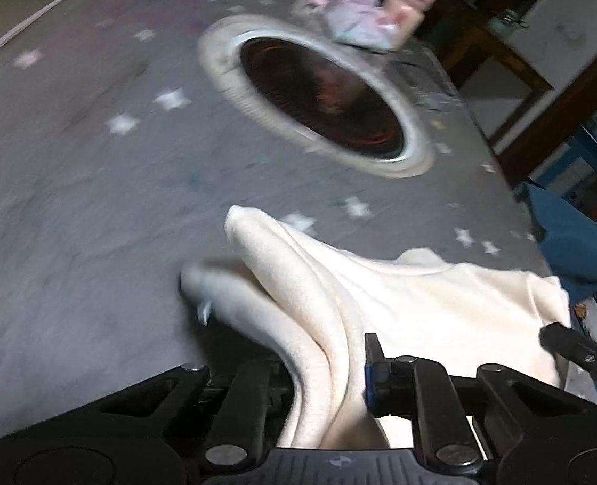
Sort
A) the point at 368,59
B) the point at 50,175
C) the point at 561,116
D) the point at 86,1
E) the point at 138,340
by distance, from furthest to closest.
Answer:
the point at 561,116
the point at 368,59
the point at 86,1
the point at 50,175
the point at 138,340

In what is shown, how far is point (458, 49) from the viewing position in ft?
6.212

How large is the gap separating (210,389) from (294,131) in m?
0.301

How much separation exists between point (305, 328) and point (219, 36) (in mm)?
391

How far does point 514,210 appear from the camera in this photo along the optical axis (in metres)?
0.527

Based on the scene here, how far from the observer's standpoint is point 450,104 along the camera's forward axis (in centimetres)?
68.8

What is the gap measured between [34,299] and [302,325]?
0.439ft

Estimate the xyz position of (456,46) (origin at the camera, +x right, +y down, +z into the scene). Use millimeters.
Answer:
(854, -1110, 1895)

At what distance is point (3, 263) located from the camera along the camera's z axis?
0.163 metres

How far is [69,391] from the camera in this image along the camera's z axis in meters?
0.148

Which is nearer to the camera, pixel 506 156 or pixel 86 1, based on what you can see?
pixel 86 1

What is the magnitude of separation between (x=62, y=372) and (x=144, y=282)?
6.8cm

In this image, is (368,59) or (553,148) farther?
(553,148)

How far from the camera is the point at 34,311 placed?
0.160m

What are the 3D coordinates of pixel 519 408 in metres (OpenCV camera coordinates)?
(0.045, 0.035, 0.068)

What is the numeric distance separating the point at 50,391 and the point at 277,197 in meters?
0.203

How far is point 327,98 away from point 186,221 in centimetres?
27.6

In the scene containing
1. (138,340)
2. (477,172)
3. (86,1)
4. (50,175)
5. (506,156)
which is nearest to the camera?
(138,340)

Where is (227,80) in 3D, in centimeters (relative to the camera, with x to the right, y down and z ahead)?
(-7.2, -15.7, 36.1)

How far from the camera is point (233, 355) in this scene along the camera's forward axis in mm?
199

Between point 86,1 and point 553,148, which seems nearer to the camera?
point 86,1

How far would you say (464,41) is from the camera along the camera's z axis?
1.841 metres

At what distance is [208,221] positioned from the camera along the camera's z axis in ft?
0.809
